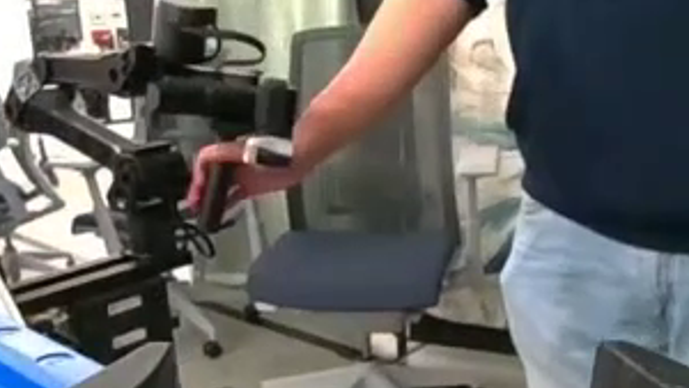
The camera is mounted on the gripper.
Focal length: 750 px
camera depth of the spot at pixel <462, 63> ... 2.36 meters
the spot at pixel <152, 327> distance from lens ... 0.95 meters
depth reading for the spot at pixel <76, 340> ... 0.86 meters
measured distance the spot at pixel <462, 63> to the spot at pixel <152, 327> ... 1.65 meters
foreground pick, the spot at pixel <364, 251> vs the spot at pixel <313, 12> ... The spot at pixel <364, 251>
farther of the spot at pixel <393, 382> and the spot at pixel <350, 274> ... The spot at pixel <393, 382>
